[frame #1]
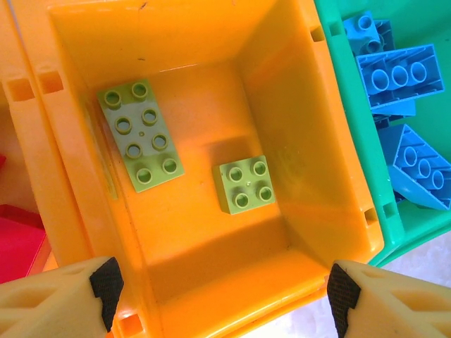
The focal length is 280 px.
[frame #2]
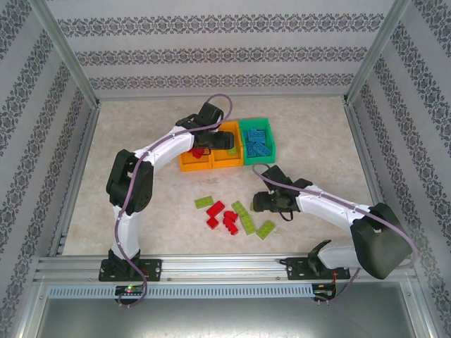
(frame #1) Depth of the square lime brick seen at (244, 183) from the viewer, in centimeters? approx. 17.2 cm
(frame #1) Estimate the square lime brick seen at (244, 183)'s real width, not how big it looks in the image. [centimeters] approx. 3.1 cm
